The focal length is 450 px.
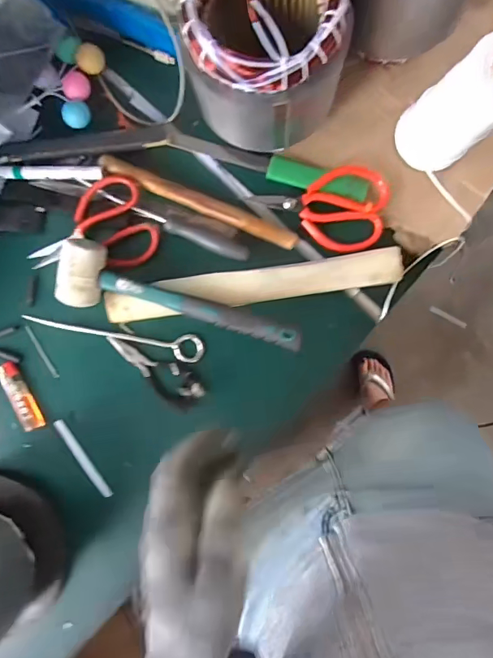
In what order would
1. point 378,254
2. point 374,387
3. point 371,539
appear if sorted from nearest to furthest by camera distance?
point 371,539 → point 378,254 → point 374,387

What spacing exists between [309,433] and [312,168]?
905mm

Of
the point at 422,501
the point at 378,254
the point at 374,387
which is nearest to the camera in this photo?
the point at 422,501

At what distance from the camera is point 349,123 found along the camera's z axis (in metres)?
0.542

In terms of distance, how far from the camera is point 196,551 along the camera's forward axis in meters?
0.263

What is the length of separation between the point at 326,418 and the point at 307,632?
981mm

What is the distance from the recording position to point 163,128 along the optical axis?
0.528m

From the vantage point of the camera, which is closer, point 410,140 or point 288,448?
point 410,140

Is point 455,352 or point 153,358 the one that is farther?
point 455,352

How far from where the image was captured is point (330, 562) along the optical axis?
15.59 inches

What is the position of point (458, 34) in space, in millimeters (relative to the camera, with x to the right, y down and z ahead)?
(237, -329, 500)

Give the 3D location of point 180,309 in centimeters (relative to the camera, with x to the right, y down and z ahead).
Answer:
(-7.3, -2.2, 50.1)

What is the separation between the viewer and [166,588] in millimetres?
258

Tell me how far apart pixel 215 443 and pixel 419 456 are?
13.87 inches

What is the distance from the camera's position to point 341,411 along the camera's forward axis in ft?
4.207

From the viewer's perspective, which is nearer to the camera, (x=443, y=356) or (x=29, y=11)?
(x=29, y=11)

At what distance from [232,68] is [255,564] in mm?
500

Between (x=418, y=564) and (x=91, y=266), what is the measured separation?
1.382ft

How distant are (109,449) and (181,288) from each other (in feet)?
1.065

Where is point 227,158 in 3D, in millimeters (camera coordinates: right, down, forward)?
(-23, -203, 537)

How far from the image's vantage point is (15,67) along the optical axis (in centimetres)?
44.0

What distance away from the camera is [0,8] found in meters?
0.405

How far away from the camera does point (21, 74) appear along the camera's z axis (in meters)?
0.451
